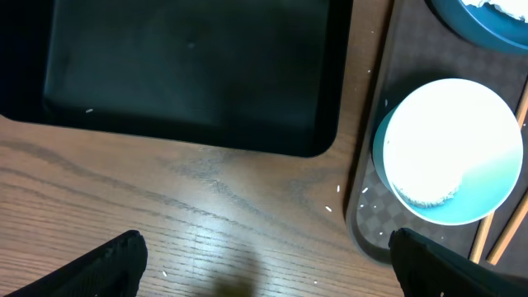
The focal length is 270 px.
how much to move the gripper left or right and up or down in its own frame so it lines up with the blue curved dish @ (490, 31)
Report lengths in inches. right: 7.2 in / up: 2.5 in
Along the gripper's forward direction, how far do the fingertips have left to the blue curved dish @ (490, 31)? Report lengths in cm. 16.4 cm
